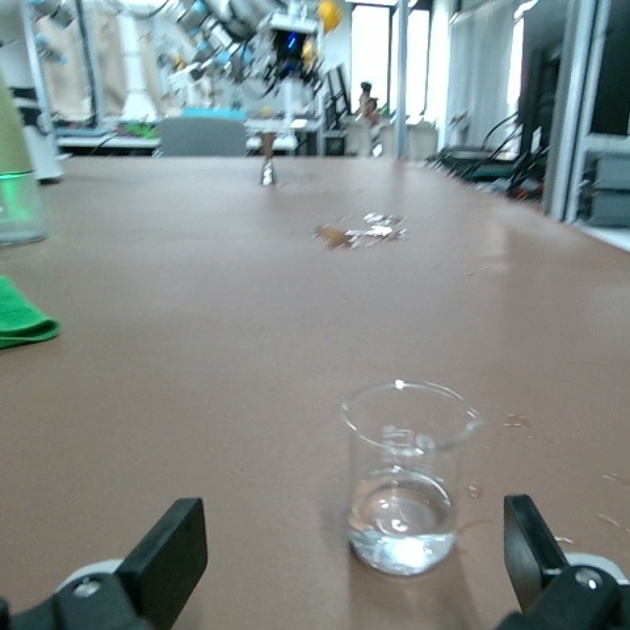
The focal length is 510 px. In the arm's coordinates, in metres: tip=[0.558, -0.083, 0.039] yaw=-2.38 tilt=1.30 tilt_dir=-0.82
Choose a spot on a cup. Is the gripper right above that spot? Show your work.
Cup: pixel (411, 429)
Going straight down, the gripper lands at: (355, 607)
Gap right in the image ~ 0.026 m
Gap up in the image ~ 0.112 m
Image right, in the arm's axes = (cos(yaw), sin(yaw)) = (cos(-2.38), sin(-2.38)) = (-0.724, -0.690)
Image up, in the arm's axes = (-sin(yaw), cos(yaw)) = (0.690, -0.724)
Move = gap right * image right + gap up * image up = 0.026 * (-0.724, -0.690) + 0.112 * (0.690, -0.724) = (0.058, -0.099) m
New position = tip + move = (0.558, -0.083) + (0.058, -0.099) = (0.616, -0.182) m
Length of the move = sqrt(0.058**2 + (-0.099)**2) = 0.115 m
Lined up (within 0.02 m)? 0.115 >= 0.02, so no
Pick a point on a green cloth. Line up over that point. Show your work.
Green cloth: pixel (3, 320)
Going straight down, the gripper lands at: (355, 607)
Gap right in the image ~ -0.275 m
Gap up in the image ~ 0.222 m
Image right, in the arm's axes = (cos(yaw), sin(yaw)) = (cos(-2.38), sin(-2.38)) = (-0.724, -0.690)
Image up, in the arm's axes = (-sin(yaw), cos(yaw)) = (0.690, -0.724)
Move = gap right * image right + gap up * image up = -0.275 * (-0.724, -0.690) + 0.222 * (0.690, -0.724) = (0.352, 0.029) m
New position = tip + move = (0.558, -0.083) + (0.352, 0.029) = (0.910, -0.054) m
Length of the move = sqrt(0.352**2 + 0.029**2) = 0.353 m
Lined up already (within 0.02 m)? 0.353 >= 0.02, so no
